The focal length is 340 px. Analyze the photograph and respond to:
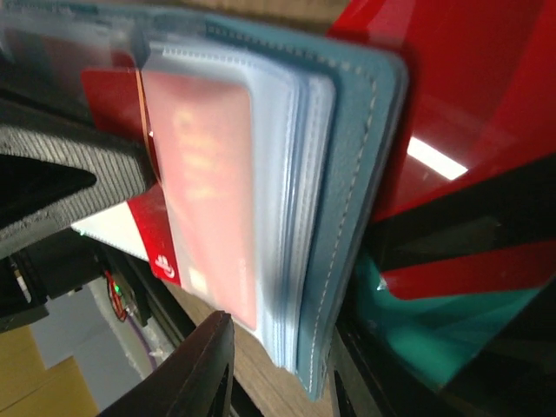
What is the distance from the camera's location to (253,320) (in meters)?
0.110

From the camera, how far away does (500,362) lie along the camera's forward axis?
0.062 meters

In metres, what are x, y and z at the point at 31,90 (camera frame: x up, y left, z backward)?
(0.036, 0.075, -0.103)

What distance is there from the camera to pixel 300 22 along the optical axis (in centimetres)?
6.8

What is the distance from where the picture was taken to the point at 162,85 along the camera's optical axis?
0.087 metres

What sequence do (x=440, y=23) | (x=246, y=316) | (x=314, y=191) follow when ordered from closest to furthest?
(x=440, y=23) < (x=314, y=191) < (x=246, y=316)

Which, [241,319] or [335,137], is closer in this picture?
[335,137]

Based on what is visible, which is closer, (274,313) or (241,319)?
(274,313)

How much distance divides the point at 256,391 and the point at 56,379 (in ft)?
12.183

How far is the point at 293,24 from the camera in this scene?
0.069 m

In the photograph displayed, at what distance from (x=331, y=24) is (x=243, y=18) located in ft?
0.088

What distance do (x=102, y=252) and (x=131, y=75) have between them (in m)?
0.295

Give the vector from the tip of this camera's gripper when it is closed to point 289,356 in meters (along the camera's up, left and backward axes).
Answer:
(-0.010, -0.002, -0.007)

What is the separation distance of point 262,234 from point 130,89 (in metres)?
0.054

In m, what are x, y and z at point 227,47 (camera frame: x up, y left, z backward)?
(0.035, 0.011, -0.073)

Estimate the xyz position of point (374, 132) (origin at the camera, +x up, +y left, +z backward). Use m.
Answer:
(0.013, -0.017, -0.057)

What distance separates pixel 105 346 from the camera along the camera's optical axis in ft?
10.503

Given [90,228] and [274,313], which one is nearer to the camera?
[274,313]

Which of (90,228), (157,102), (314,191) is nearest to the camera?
(314,191)

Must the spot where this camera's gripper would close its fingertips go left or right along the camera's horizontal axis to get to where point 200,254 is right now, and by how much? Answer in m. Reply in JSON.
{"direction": "left", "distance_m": 0.028}

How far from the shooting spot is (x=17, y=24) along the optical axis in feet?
0.367

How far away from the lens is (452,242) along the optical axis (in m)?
0.060

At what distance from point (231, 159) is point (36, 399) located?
3.848 metres

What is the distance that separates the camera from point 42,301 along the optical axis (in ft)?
1.041

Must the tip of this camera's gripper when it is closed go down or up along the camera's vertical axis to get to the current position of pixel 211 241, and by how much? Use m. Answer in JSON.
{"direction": "up", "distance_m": 0.024}

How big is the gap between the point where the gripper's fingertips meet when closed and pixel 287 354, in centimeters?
1.2

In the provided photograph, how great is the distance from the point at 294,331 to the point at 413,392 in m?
0.043
